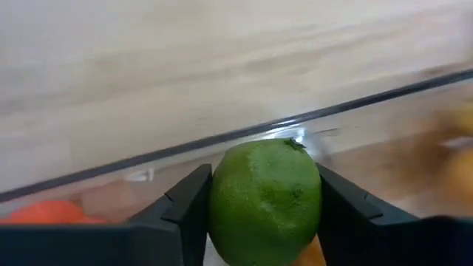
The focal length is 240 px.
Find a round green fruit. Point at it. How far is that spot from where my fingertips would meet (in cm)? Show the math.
Where the fingertips would meet: at (260, 177), depth ≈ 11.0 cm
Round green fruit: at (264, 201), depth ≈ 7.8 cm
Forward = object depth - fingertip depth = 7.8 - 11.0 = -3.2 cm
Right of the fingertips ≈ -0.2 cm
Down from the fingertips ≈ 0.3 cm
Distance = sqrt(forward^2 + right^2 + down^2) = sqrt((-3.2)^2 + (-0.2)^2 + 0.3^2) = 3.2 cm
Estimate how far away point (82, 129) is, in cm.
13.7
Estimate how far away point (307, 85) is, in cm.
16.3
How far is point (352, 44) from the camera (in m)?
0.17
